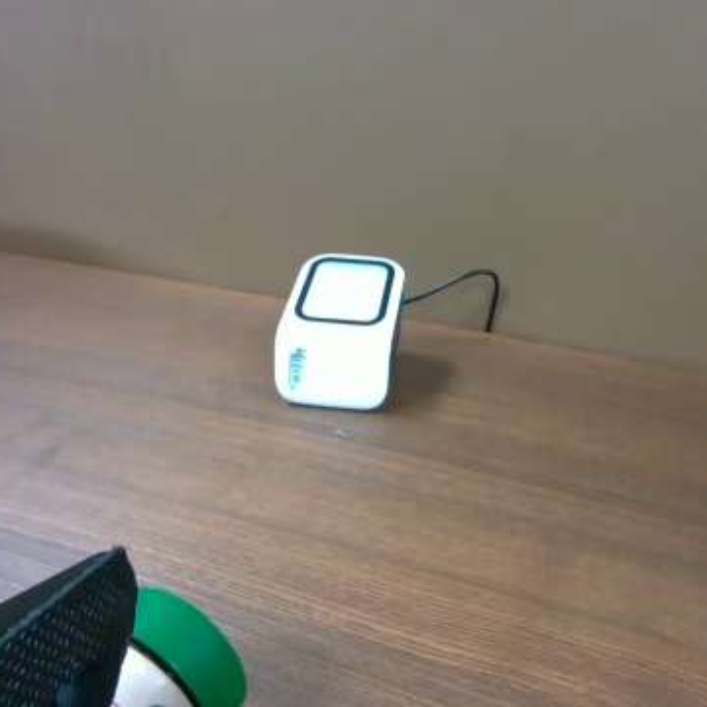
(1) To keep a tool well away from the white scanner, on which side of the green lid should it wait, right or left in the image?
Solution: left
(2) If the two objects were actually the same size, which would look bigger in the image, the white scanner or the green lid?
Solution: the green lid
(3) For someone opposite the camera, to bring the green lid closer to the white scanner, should I say move it to your left or right?
Solution: left
(4) Which would a lidar pulse from the camera bounce back from sooner: the white scanner or the green lid?
Solution: the green lid
